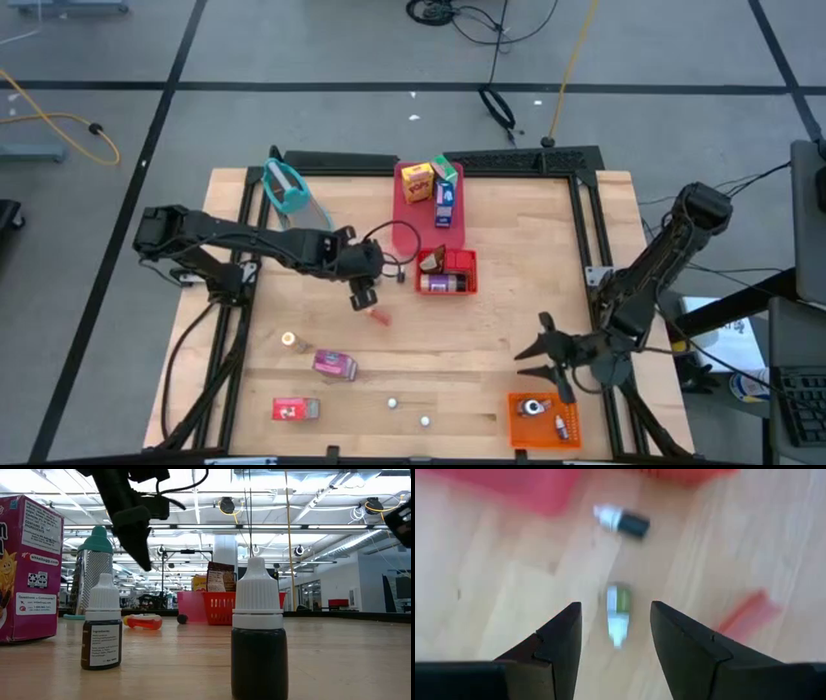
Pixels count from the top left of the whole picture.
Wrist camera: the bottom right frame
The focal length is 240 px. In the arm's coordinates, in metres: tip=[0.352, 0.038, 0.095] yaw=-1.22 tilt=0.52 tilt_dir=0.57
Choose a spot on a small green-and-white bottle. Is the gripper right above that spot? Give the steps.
Small green-and-white bottle: at (617, 596)
Spot straight below the gripper: (618, 608)
Offset right in the image ≈ 0.000 m
Offset up in the image ≈ 0.009 m
Image right, in the arm's axes = (cos(yaw), sin(yaw)) = (cos(-1.22), sin(-1.22)) = (0.344, -0.939)
Image up, in the arm's axes = (-sin(yaw), cos(yaw)) = (0.939, 0.344)
Move = offset right × image right + offset up × image up = 0.000 × (0.344, -0.939) + 0.009 × (0.939, 0.344) = (0.008, 0.003) m
Goal = tip + move = (0.352, 0.038) + (0.008, 0.003) = (0.360, 0.041) m
Length of the move = √(0.008² + 0.003²) = 0.009 m
Lined up (within 0.02 m)? 0.009 < 0.02, so yes
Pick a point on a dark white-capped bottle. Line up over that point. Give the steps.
Dark white-capped bottle: at (623, 522)
Spot straight below the gripper: (618, 608)
Offset right in the image ≈ 0.006 m
Offset up in the image ≈ 0.070 m
Image right, in the arm's axes = (cos(yaw), sin(yaw)) = (cos(-1.22), sin(-1.22)) = (0.344, -0.939)
Image up, in the arm's axes = (-sin(yaw), cos(yaw)) = (0.939, 0.344)
Move = offset right × image right + offset up × image up = 0.006 × (0.344, -0.939) + 0.070 × (0.939, 0.344) = (0.068, 0.018) m
Goal = tip + move = (0.352, 0.038) + (0.068, 0.018) = (0.420, 0.056) m
Length of the move = √(0.068² + 0.018²) = 0.070 m
Lined up before moving (within 0.02 m)? 0.070 ≥ 0.02, so no
